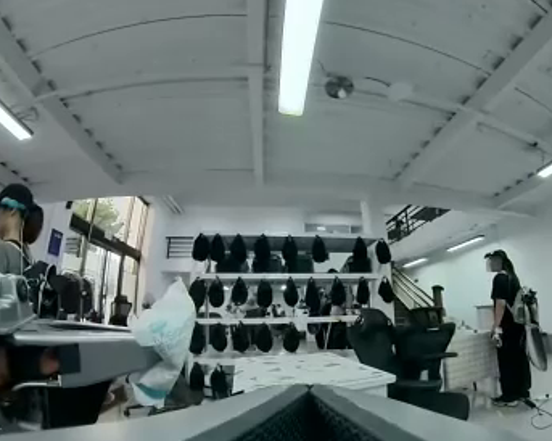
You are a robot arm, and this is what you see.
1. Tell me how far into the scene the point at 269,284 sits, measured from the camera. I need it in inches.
About 89.2 inches.
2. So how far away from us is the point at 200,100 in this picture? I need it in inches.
Maybe 90.0 inches.
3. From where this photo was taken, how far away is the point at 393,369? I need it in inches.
Depth: 53.3 inches.
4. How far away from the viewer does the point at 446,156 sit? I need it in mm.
2708 millimeters or so.
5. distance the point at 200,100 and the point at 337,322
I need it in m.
I get 2.499 meters.
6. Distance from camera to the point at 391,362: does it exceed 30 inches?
Yes.
